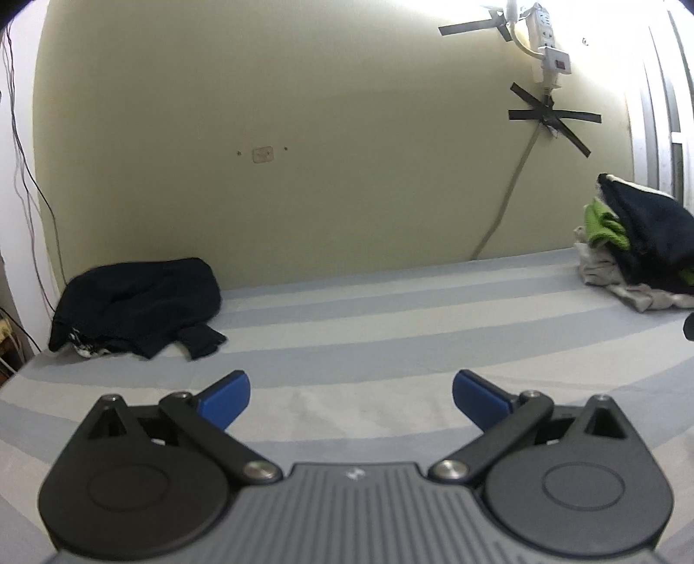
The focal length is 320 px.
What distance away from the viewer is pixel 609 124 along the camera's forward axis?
42.0 centimetres

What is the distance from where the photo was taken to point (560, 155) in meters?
0.45

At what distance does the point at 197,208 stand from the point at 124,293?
0.19 metres

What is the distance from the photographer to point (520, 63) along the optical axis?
0.39m

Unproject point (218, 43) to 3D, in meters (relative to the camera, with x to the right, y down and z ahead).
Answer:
(-0.225, -0.435, 0.381)

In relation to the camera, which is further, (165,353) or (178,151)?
(178,151)

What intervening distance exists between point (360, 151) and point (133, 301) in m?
0.40

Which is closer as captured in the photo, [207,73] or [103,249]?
[207,73]

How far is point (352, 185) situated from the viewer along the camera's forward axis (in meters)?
0.48

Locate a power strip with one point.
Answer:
[549, 48]

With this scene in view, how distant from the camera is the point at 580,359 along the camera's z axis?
0.706ft

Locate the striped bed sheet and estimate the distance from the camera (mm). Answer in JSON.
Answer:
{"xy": [369, 330], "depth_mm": 328}

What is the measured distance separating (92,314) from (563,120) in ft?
2.67

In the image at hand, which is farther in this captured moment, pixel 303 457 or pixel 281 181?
pixel 281 181

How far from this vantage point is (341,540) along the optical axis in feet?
0.14

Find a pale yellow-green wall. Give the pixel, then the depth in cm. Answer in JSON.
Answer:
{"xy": [304, 130], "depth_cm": 44.8}

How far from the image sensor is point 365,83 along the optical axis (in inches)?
16.52

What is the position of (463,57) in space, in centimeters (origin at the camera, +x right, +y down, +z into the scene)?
(17.7, -39.8, 39.7)

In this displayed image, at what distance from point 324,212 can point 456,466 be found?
0.47 metres

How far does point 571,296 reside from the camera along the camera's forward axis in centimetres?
32.1

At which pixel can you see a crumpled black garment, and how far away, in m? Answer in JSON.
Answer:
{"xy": [135, 300], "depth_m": 0.398}
